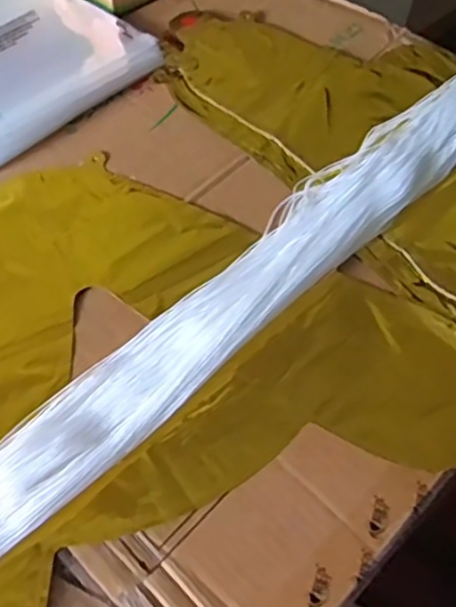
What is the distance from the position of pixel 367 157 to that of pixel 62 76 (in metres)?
0.28

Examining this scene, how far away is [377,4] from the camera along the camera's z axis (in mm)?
1425

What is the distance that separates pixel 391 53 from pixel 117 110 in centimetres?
25.4

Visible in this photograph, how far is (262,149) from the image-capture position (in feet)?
1.72

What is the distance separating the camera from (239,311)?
0.43m

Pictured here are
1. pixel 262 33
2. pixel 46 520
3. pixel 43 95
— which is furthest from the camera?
pixel 262 33

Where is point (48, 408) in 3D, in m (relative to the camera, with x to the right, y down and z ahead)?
(-0.107, 0.062, 0.391)

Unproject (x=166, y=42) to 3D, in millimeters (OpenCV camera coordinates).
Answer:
(-57, -245, 601)

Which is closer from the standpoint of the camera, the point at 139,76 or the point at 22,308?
the point at 22,308

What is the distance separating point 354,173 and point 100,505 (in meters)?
0.29

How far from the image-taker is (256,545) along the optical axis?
0.38 m

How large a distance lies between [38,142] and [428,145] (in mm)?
308

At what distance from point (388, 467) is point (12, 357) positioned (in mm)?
240

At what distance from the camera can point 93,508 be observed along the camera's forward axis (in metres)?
0.38

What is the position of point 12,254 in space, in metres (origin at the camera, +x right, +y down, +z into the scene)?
(-0.155, -0.036, 0.462)

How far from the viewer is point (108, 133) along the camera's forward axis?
0.54 meters

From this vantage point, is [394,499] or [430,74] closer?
[394,499]

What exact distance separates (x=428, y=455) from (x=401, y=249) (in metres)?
0.15

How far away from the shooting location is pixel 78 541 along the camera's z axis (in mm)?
368

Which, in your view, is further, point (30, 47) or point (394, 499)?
point (30, 47)

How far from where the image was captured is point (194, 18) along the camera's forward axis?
0.61 meters

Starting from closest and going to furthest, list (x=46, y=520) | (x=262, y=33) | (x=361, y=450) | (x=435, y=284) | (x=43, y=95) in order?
1. (x=46, y=520)
2. (x=361, y=450)
3. (x=435, y=284)
4. (x=43, y=95)
5. (x=262, y=33)

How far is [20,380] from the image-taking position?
16.16 inches
